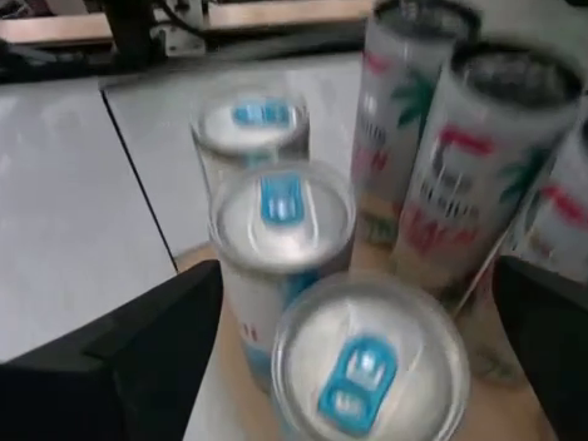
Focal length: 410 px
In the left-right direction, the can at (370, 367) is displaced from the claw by 4 mm right.
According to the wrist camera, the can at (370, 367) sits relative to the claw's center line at 22 mm down.
